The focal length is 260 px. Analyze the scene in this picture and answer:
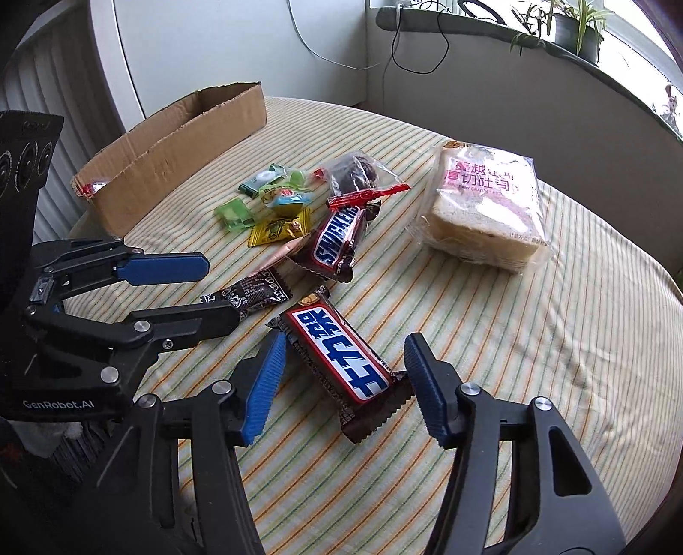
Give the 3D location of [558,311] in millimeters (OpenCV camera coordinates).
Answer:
(149, 25, 135)

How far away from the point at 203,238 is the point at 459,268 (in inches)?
7.34

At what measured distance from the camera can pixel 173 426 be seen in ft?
0.195

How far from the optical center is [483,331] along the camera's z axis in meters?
0.134

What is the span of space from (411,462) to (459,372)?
0.171ft

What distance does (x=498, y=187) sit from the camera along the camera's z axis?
0.499 feet

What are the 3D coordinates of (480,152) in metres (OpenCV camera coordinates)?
(0.113, -0.100, 0.176)

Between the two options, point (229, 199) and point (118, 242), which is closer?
point (118, 242)

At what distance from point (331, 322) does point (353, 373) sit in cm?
2.7

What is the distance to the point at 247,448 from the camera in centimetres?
10.3

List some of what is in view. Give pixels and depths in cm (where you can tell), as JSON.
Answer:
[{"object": "red-wrapped snack", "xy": [90, 187]}, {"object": "open cardboard box", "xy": [169, 147], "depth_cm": 19.2}]

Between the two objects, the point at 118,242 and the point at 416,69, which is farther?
the point at 416,69

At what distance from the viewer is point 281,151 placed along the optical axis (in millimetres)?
254

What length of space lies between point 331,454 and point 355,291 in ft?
0.295

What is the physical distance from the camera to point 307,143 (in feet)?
0.848

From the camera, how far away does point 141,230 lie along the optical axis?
19.7cm

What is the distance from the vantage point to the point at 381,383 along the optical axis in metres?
0.105
